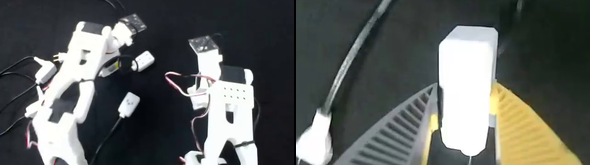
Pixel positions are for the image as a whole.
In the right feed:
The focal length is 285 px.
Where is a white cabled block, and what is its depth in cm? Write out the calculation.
Pixel: (466, 84)
Edges: (441, 88), (490, 93)
Apparent size = √((490 - 441)² + (93 - 88)²) = 49 px
Real size ≈ 2.3 cm
Depth = focal length · real size / apparent size = 285 · 2.3 / 49 = 13.4 cm
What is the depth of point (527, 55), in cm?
18.9
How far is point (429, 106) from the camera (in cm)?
11.9
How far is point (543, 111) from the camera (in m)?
0.197
